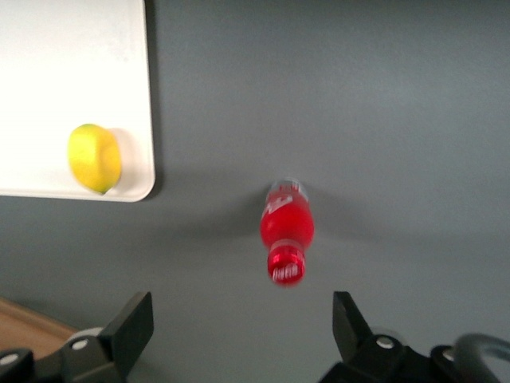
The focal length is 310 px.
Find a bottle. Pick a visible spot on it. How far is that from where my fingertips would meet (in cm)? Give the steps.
Where the fingertips would meet: pixel (239, 297), depth ≈ 15.5 cm
Bottle: pixel (288, 219), depth ≈ 25.7 cm
Forward = object depth - fingertip depth = 25.7 - 15.5 = 10.2 cm
Right of the fingertips ≈ 3.4 cm
Down from the fingertips ≈ -3.0 cm
Distance = √(forward² + right² + down²) = √(10.2² + 3.4² + (-3.0)²) = 11.2 cm
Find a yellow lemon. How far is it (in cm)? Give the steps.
Pixel: (92, 147)
Edge pixels: (94, 124), (94, 190)
Span in the image = 190 - 124 = 66 px
Physical span ≈ 7.4 cm
Depth = focal length × physical span / span in the image = 310 × 7.4 / 66 = 34.8 cm
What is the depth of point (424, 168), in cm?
36.1
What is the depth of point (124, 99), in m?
0.36
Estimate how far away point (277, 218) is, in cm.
26.0
